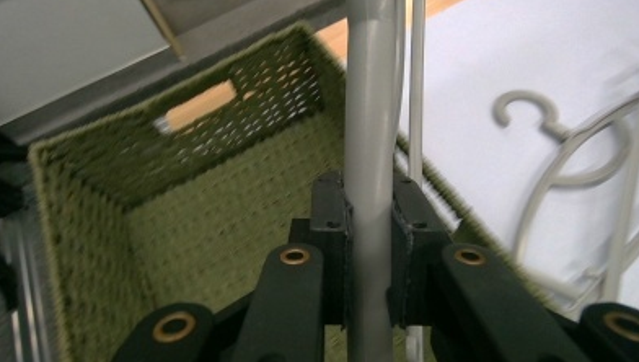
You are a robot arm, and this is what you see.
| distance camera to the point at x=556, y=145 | 360 millimetres |
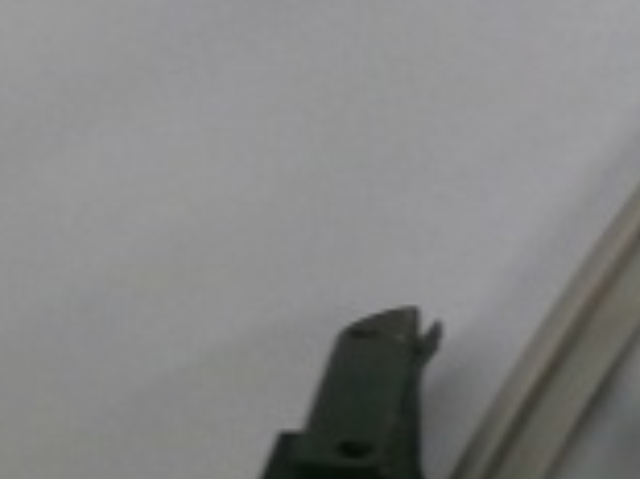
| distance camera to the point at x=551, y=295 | 111 millimetres |
